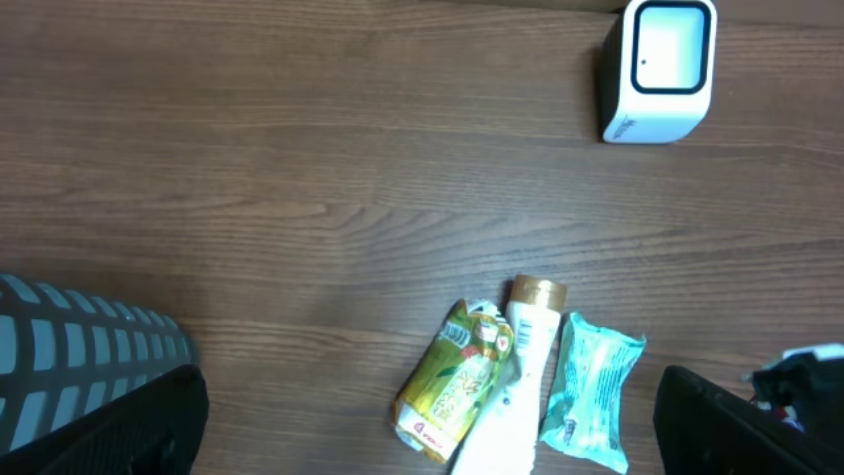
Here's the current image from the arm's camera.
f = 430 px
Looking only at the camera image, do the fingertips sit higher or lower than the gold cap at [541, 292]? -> The fingertips are lower in the camera image.
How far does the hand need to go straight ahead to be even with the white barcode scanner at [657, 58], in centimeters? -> The white barcode scanner at [657, 58]: 36.6 centimeters.
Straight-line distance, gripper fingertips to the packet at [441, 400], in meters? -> Something like 0.283 meters.
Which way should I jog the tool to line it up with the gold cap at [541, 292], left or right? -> Hmm, right.
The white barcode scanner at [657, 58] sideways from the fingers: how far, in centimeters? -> For the white barcode scanner at [657, 58]: 22.1 centimeters to the right.
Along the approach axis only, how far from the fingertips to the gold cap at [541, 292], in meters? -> 0.246 meters ahead.
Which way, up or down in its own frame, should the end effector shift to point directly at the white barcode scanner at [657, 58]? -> To aim directly at the white barcode scanner at [657, 58], the end effector must shift, in its own frame, up.
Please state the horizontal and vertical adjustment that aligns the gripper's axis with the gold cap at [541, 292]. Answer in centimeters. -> The alignment correction needed for the gold cap at [541, 292] in gripper coordinates is 10.3 centimeters to the right and 13.4 centimeters down.
